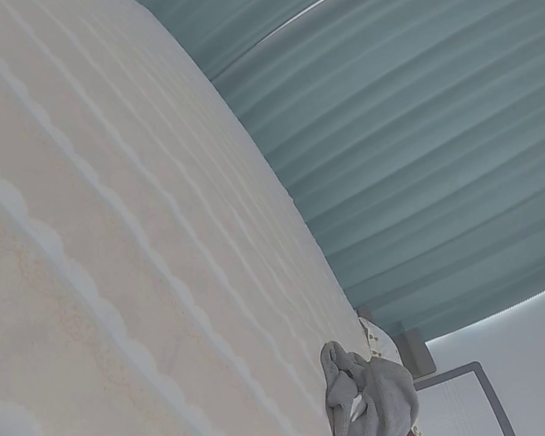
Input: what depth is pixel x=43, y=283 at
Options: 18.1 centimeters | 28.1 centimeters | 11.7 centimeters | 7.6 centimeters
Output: 11.7 centimeters
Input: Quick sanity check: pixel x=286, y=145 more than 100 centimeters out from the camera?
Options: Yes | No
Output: Yes
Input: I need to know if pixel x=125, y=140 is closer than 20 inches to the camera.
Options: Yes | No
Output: Yes
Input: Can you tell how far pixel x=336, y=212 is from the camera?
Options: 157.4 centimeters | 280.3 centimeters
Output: 157.4 centimeters
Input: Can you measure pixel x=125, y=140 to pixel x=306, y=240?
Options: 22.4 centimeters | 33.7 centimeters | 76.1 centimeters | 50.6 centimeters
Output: 76.1 centimeters
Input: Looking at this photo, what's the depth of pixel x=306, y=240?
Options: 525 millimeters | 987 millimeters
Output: 987 millimeters
